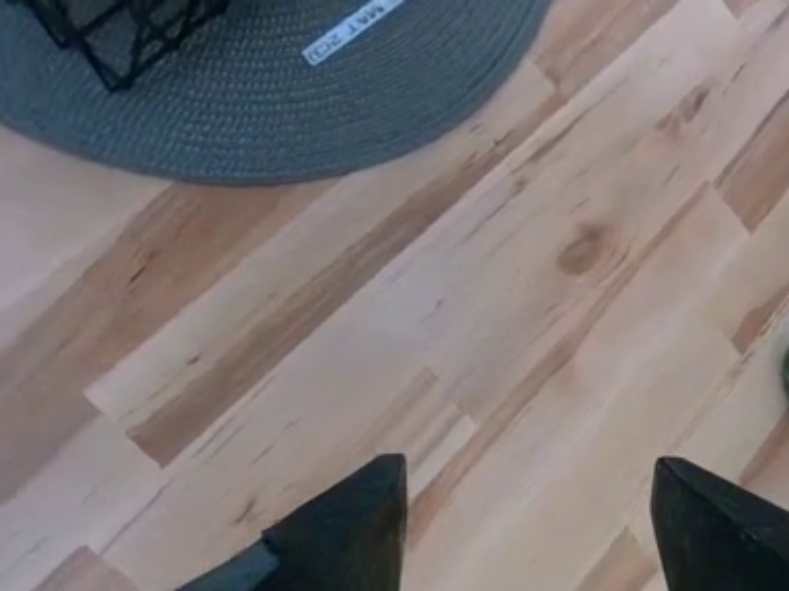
How far must the end effector travel sideways and vertically to aim directly at the small pale label near [346, 37], in centimeters? -> 7.7 centimetres left and 9.9 centimetres up
If the gripper moves 15 centimetres in the direction it points, is it still short of the small pale label near [346, 37], or not? Return a boolean. -> true
